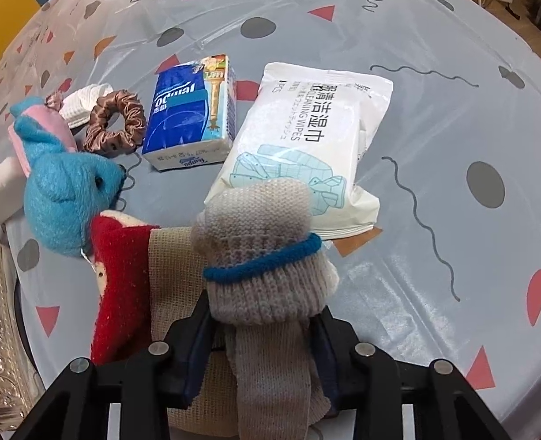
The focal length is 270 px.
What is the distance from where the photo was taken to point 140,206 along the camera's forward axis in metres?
0.165

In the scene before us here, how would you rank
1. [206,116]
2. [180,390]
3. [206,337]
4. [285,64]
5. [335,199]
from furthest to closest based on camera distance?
1. [285,64]
2. [206,116]
3. [335,199]
4. [206,337]
5. [180,390]

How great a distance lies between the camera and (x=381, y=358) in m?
0.069

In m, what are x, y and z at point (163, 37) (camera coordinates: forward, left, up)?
(0.218, 0.109, 0.189)

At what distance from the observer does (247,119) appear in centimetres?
13.8

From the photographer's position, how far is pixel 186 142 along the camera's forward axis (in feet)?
0.467

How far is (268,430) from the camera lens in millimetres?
89

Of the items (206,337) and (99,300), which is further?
(99,300)

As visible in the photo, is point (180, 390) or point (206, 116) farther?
point (206, 116)

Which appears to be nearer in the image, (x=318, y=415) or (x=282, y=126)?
(x=318, y=415)

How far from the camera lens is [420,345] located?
112 mm

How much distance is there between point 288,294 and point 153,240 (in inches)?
2.83

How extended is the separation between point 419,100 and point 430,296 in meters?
0.126

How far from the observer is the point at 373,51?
0.171m

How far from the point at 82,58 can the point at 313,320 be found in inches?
14.01

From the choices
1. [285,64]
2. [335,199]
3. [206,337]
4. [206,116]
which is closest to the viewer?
[206,337]

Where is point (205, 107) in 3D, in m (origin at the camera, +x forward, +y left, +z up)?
(0.146, 0.037, 0.066)

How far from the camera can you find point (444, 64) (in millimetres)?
158

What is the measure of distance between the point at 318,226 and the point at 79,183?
0.428 ft

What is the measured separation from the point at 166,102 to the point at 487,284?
0.725 feet

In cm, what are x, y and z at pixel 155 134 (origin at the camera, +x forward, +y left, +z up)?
(14.7, 6.9, 5.2)

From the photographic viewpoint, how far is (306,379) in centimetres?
9.4

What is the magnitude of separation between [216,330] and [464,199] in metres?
0.149
